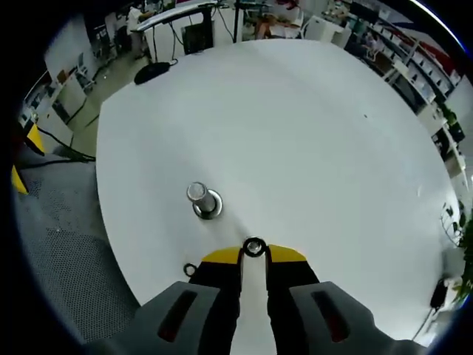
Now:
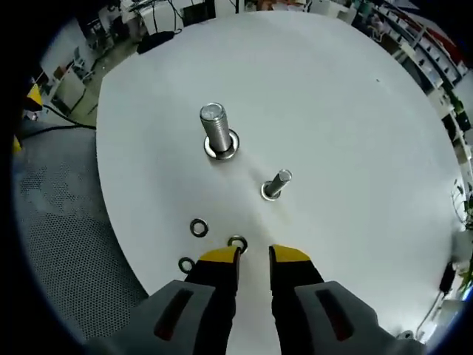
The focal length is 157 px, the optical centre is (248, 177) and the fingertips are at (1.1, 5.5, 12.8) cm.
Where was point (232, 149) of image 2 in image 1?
[216, 211]
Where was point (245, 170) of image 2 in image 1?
[231, 226]
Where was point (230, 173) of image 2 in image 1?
[216, 230]
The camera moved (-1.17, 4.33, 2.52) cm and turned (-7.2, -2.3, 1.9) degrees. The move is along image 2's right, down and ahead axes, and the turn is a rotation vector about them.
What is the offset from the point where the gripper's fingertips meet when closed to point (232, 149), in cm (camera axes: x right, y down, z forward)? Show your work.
In image 1: (216, 211)
Lens distortion: small
With the camera's turn undone = (216, 211) rotated by (7.2, 2.3, -1.9) degrees = (224, 192)
Parallax in y = 192 - 149 = 43 px
Pixels from centre = 192 - 177 = 15 px
Depth = (focal length * move down - pixels from centre * move ahead) / parallax = (157 * 4.33 - 15 * 2.52) / 43 = (679.81 - 37.8) / 43 = 642.01 / 43 = 14.9 cm
Right of the camera = (x - centre x) * depth / focal length = (232 - 248) * 14.9 / 157 = -1.5 cm
Down from the camera = (y - centre y) * depth / focal length = (149 - 177) * 14.9 / 157 = -2.7 cm
From the fingertips = (right, down, depth) - fingertips = (-1.5, -2.7, 14.9) - (1.1, 5.5, 12.8) = (-2.6, -8.2, 2.1) cm
Between the fingers? no
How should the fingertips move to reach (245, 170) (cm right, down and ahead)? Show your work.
In image 1: (231, 226)
Lens distortion: too large to triangulate
Depth by eye: about 16.1 cm
Right of the camera = (x - centre x) * depth / focal length = (245 - 248) * 16.1 / 157 = -0.3 cm
Down from the camera = (y - centre y) * depth / focal length = (170 - 177) * 16.1 / 157 = -0.7 cm
From the fingertips = (right, down, depth) - fingertips = (-0.3, -0.7, 16.1) - (1.1, 5.5, 12.8) = (-1.4, -6.2, 3.3) cm
Between the fingers? no
